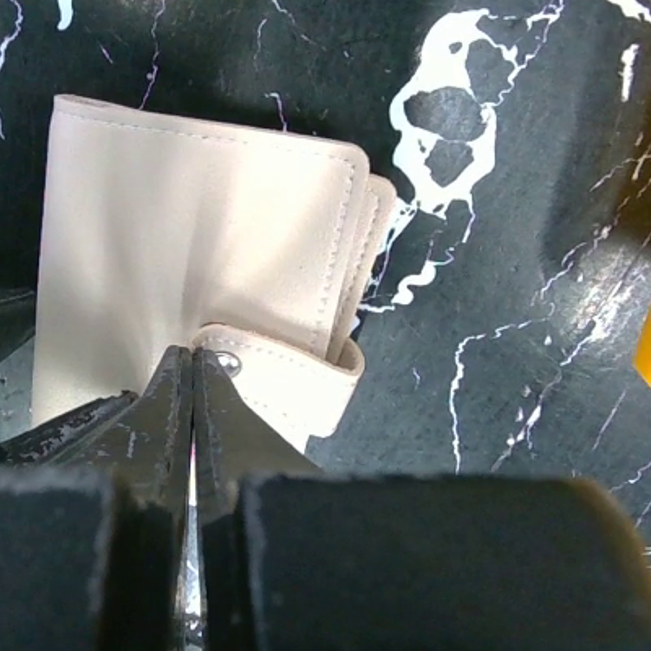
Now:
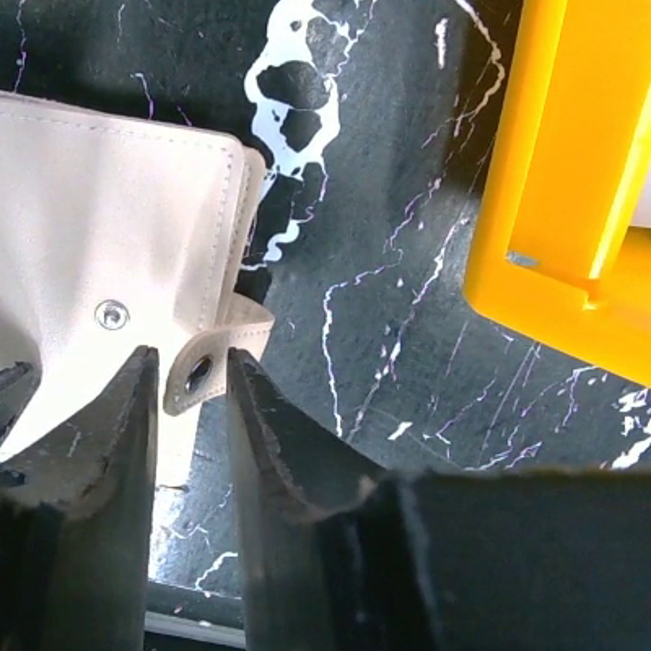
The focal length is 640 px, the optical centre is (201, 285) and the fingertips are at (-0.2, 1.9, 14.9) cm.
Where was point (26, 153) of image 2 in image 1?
[138, 164]
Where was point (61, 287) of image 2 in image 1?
[167, 306]
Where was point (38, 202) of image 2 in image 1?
[148, 217]
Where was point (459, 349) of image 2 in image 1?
[612, 421]
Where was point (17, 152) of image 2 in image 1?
[128, 162]
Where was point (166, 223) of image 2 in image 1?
[280, 240]
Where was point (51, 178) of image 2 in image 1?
[161, 190]
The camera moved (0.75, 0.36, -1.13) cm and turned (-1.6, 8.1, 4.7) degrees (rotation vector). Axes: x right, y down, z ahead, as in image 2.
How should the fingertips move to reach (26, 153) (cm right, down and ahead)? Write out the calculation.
In image 1: (138, 164)
Lens distortion: small
Corrected for the turn = (138, 164) rotated by (1.6, -8.1, -4.7) degrees = (33, 152)
Parallax in x = 33 − 26 = 7 px, too small to triangulate
Depth by eye ≈ 14.9 cm
Right of the camera = (x − centre x) × depth ÷ focal length = (26 − 201) × 14.9 ÷ 640 = -4.1 cm
Down from the camera = (y − centre y) × depth ÷ focal length = (153 − 285) × 14.9 ÷ 640 = -3.1 cm
Offset = (right, down, depth) − fingertips = (-4.1, -3.1, 14.9) − (-0.2, 1.9, 14.9) = (-3.9, -5.0, 0.0) cm
If I closed now, would that point be between the fingertips? no
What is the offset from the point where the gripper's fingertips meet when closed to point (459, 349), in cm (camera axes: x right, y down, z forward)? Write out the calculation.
In image 1: (612, 421)
Lens distortion: small
Corrected for the turn = (612, 421) rotated by (1.6, -8.1, -4.7) degrees = (501, 365)
Parallax in x = 501 − 459 = 42 px
Pixels from centre = 501 − 201 = 300 px
Depth = (focal length × move right − pixels from centre × move ahead) ÷ parallax = (640 × 0.75 − 300 × (-1.13)) ÷ 42 = (480 − (-339)) ÷ 42 = 819 ÷ 42 = 19.5 cm
Right of the camera = (x − centre x) × depth ÷ focal length = (459 − 201) × 19.5 ÷ 640 = 7.9 cm
Down from the camera = (y − centre y) × depth ÷ focal length = (349 − 285) × 19.5 ÷ 640 = 1.9 cm
Offset = (right, down, depth) − fingertips = (7.9, 1.9, 19.5) − (-0.2, 1.9, 14.9) = (8.1, 0.0, 4.6) cm
If I closed now, would that point be between the fingertips? no
